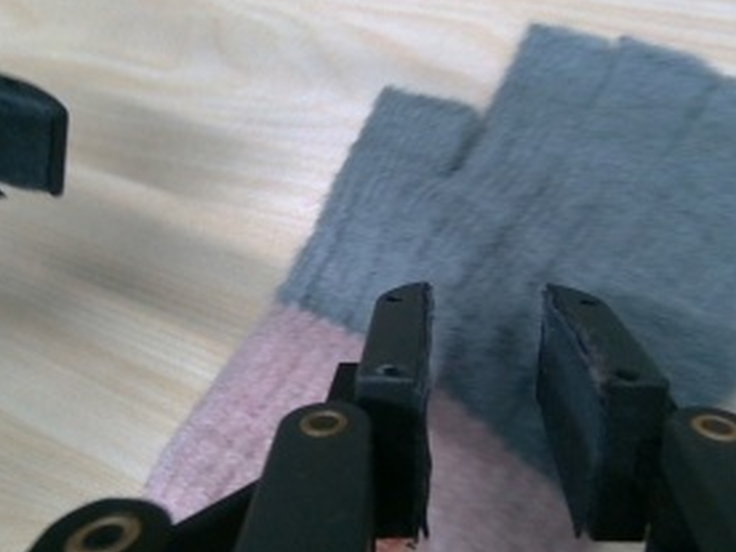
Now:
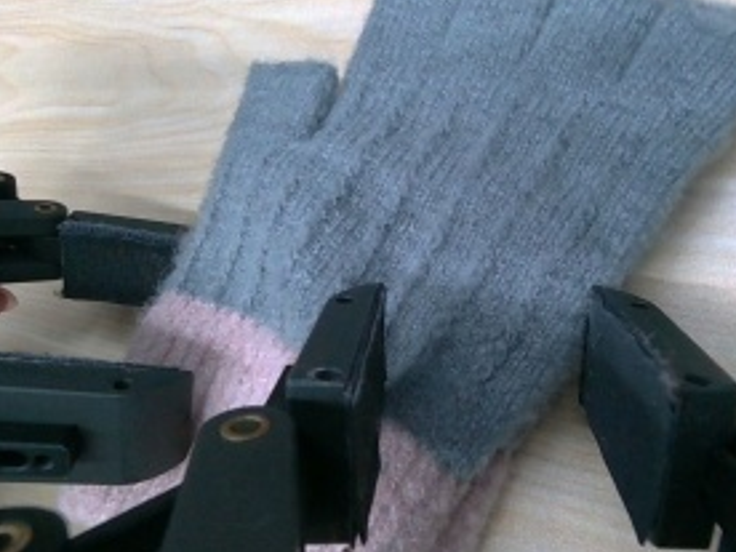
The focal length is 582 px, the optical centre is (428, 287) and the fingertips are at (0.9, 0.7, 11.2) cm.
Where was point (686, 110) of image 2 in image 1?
out of view
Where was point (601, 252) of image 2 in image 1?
out of view
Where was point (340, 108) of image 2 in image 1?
[481, 154]
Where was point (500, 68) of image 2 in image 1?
[646, 155]
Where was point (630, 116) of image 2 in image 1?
out of view
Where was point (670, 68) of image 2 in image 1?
out of view
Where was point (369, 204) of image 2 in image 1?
[515, 257]
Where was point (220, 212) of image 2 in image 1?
[346, 232]
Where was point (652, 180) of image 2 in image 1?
out of view
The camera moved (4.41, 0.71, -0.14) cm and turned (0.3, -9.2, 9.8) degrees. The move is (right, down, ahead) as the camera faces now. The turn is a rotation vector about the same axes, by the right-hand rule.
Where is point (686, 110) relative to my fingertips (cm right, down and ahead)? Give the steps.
In image 1: out of view, so can't triangulate
Estimated depth ≈ 11.5 cm
Right of the camera = (x - centre x) * depth / focal length = (686 - 428) * 11.5 / 582 = 5.1 cm
Down from the camera = (y - centre y) * depth / focal length = (110 - 287) * 11.5 / 582 = -3.5 cm
From the fingertips = (right, down, depth) - fingertips = (5.1, -3.5, 11.5) - (0.9, 0.7, 11.2) = (4.2, -4.2, 0.3) cm
Between the fingers? no
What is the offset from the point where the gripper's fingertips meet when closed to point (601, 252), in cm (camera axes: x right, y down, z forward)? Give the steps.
In image 1: out of view, so can't triangulate
Estimated depth ≈ 9.3 cm
Right of the camera = (x - centre x) * depth / focal length = (601 - 428) * 9.3 / 582 = 2.8 cm
Down from the camera = (y - centre y) * depth / focal length = (252 - 287) * 9.3 / 582 = -0.6 cm
From the fingertips = (right, down, depth) - fingertips = (2.8, -0.6, 9.3) - (0.9, 0.7, 11.2) = (1.9, -1.3, -1.9) cm
Between the fingers? maybe
